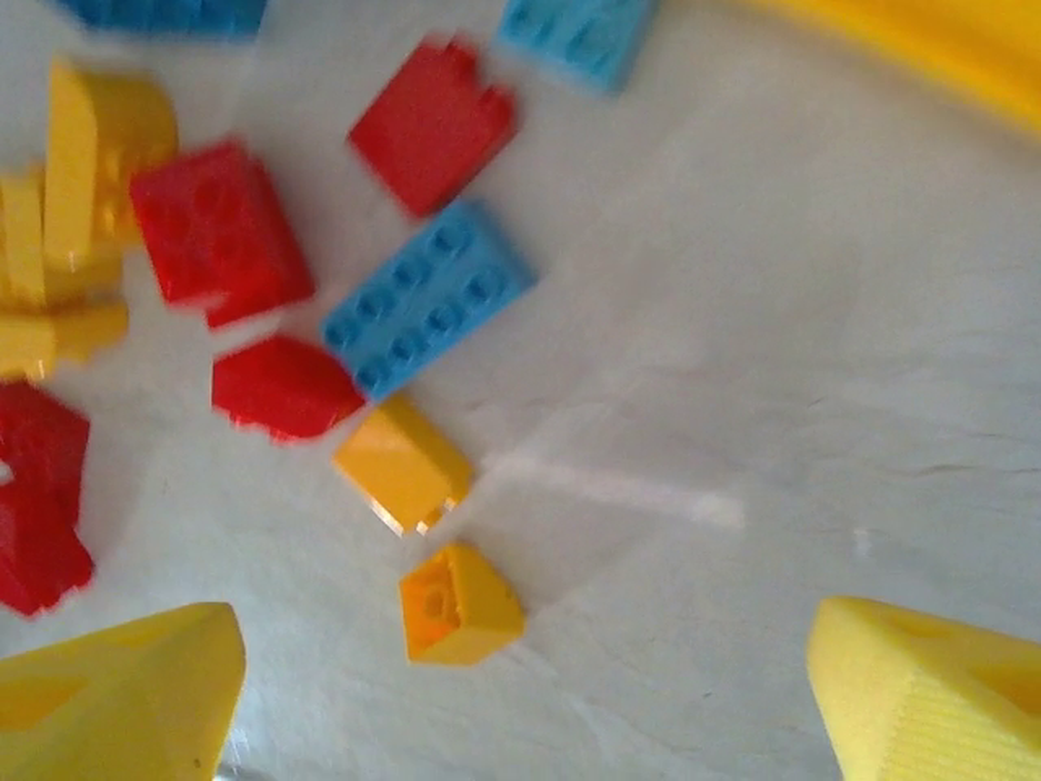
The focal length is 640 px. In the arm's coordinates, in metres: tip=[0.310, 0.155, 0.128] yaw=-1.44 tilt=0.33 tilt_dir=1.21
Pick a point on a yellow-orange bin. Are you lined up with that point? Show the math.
Yellow-orange bin: at (944, 49)
Going straight down, the gripper lands at: (627, 396)
Error right in the picture ≈ 0.063 m
Error up in the picture ≈ 0.086 m
Picture right, in the arm's axes = (cos(yaw), sin(yaw)) = (cos(-1.44), sin(-1.44)) = (0.130, -0.991)
Picture up, in the arm's axes = (-sin(yaw), cos(yaw)) = (0.991, 0.130)
Move = error right * picture right + error up * picture up = 0.063 * (0.130, -0.991) + 0.086 * (0.991, 0.130) = (0.093, -0.051) m
Goal = tip + move = (0.310, 0.155) + (0.093, -0.051) = (0.403, 0.104) m
Distance to move = sqrt(0.093^2 + (-0.051)^2) = 0.106 m
Lined up (within 0.02 m)? 0.106 >= 0.02, so no
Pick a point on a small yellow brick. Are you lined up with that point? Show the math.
Small yellow brick: at (462, 602)
Going straight down, the gripper lands at: (627, 396)
Error right in the picture ≈ -0.050 m
Error up in the picture ≈ -0.072 m
Picture right, in the arm's axes = (cos(yaw), sin(yaw)) = (cos(-1.44), sin(-1.44)) = (0.130, -0.991)
Picture up, in the arm's axes = (-sin(yaw), cos(yaw)) = (0.991, 0.130)
Move = error right * picture right + error up * picture up = -0.050 * (0.130, -0.991) + (-0.072) * (0.991, 0.130) = (-0.078, 0.040) m
Goal = tip + move = (0.310, 0.155) + (-0.078, 0.040) = (0.232, 0.195) m
Distance to move = sqrt((-0.078)^2 + 0.040^2) = 0.088 m
Lined up (within 0.02 m)? 0.088 >= 0.02, so no
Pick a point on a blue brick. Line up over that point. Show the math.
Blue brick: at (428, 298)
Going straight down, the gripper lands at: (627, 396)
Error right in the picture ≈ -0.055 m
Error up in the picture ≈ 0.031 m
Picture right, in the arm's axes = (cos(yaw), sin(yaw)) = (cos(-1.44), sin(-1.44)) = (0.130, -0.991)
Picture up, in the arm's axes = (-sin(yaw), cos(yaw)) = (0.991, 0.130)
Move = error right * picture right + error up * picture up = -0.055 * (0.130, -0.991) + 0.031 * (0.991, 0.130) = (0.024, 0.059) m
Goal = tip + move = (0.310, 0.155) + (0.024, 0.059) = (0.334, 0.214) m
Distance to move = sqrt(0.024^2 + 0.059^2) = 0.064 m
Lined up already (within 0.02 m)? 0.064 >= 0.02, so no
